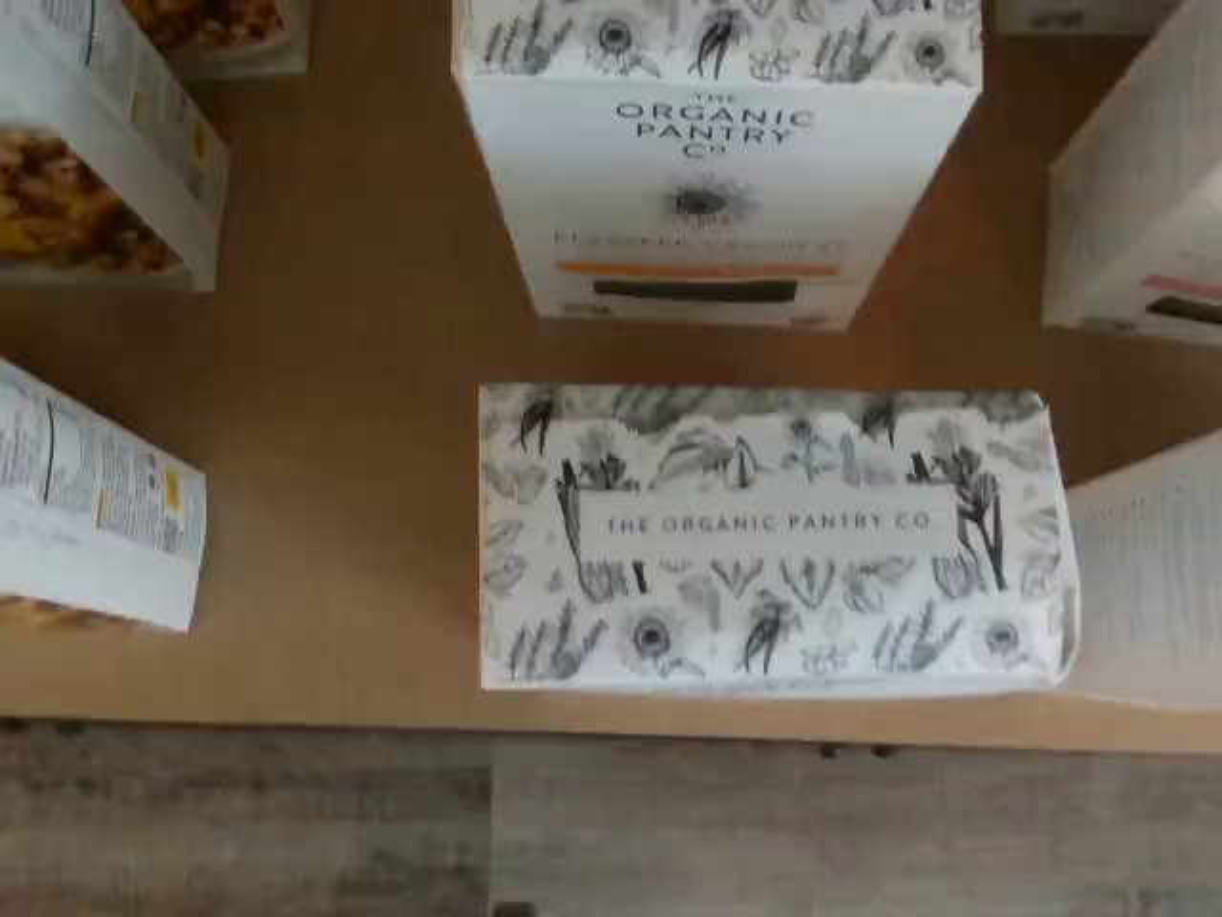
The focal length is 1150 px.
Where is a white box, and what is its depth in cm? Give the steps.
Position in the image: (701, 161)
Edge pixels: (487, 164), (938, 164)
Apparent size = 938 − 487 = 451 px
True size ≈ 11.8 cm
Depth = focal length × true size ÷ apparent size = 1150 × 11.8 ÷ 451 = 30.1 cm
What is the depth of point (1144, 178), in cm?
34.9
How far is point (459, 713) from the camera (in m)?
0.412
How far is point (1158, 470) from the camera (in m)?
0.307
